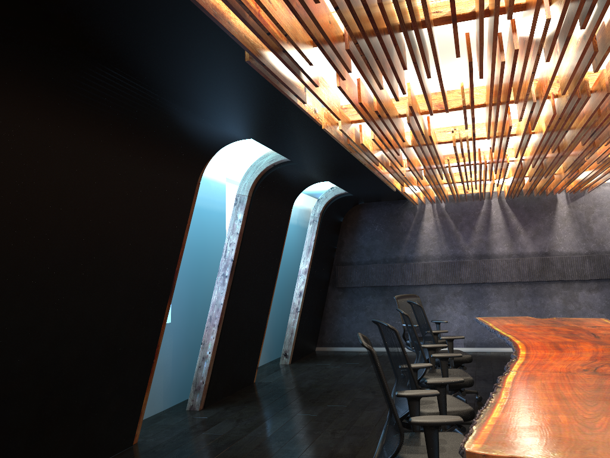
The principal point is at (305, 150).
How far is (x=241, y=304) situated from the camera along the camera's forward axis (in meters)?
7.19

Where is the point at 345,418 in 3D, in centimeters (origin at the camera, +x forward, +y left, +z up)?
(592, -46, -304)

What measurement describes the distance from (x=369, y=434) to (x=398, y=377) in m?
1.46

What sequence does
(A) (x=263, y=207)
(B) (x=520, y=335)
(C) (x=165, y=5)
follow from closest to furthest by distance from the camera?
(C) (x=165, y=5)
(B) (x=520, y=335)
(A) (x=263, y=207)

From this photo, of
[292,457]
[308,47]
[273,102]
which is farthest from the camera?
[292,457]

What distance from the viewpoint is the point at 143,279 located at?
16.4ft

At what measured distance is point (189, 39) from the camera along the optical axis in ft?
10.5

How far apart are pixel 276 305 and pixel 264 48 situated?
821cm

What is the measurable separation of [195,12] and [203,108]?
67.0 inches

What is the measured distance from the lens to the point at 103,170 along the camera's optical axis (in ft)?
14.0

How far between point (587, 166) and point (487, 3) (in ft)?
17.3

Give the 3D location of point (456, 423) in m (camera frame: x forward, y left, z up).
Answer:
(2.87, -0.83, -1.49)

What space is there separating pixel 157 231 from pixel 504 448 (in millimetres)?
3633

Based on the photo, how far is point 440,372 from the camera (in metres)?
5.37

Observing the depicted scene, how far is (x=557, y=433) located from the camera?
100 inches

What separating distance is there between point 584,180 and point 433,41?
693 cm

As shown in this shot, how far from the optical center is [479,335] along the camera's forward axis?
1021cm

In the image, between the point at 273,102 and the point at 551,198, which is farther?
the point at 551,198

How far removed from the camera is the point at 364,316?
11.0 metres

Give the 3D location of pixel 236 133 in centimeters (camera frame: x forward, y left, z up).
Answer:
(531, 70, 18)

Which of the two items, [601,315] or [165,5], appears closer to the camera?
[165,5]

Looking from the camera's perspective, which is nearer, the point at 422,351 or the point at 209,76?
the point at 209,76

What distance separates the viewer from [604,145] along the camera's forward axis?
6051mm
